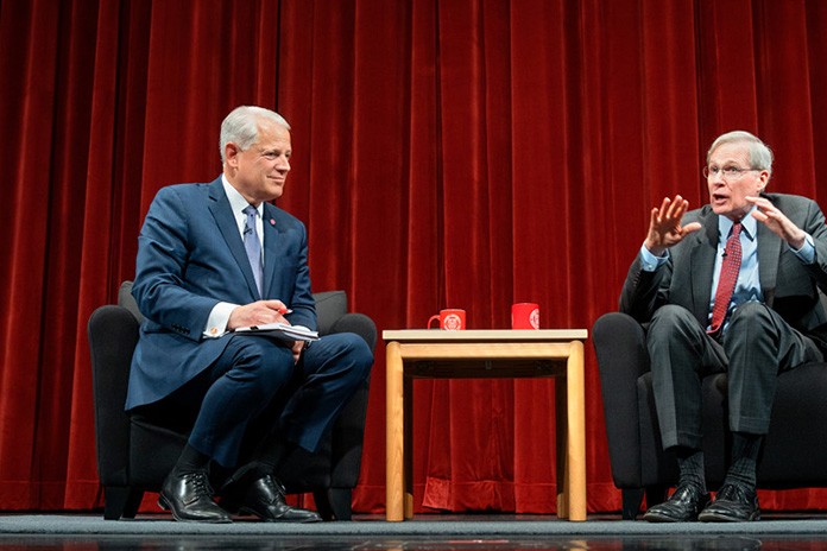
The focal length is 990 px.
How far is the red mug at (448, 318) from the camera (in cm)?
273.4
